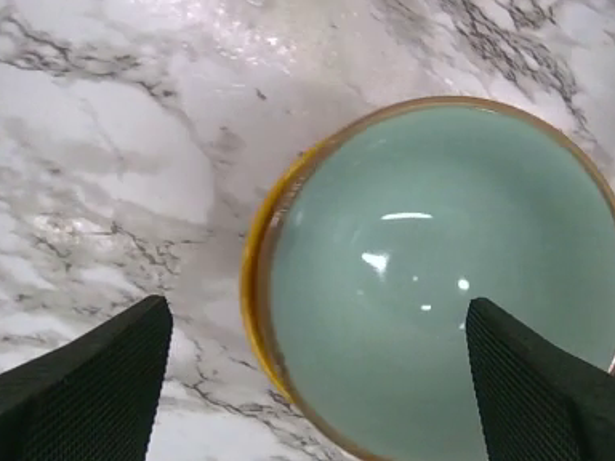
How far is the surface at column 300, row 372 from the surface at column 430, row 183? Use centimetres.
around 7.3cm

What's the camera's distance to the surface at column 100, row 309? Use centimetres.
around 30.0cm

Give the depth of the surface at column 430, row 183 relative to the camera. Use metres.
around 0.204m

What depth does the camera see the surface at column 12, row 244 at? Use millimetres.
around 292mm

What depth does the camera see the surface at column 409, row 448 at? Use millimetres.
around 198mm

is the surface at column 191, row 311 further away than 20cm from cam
yes

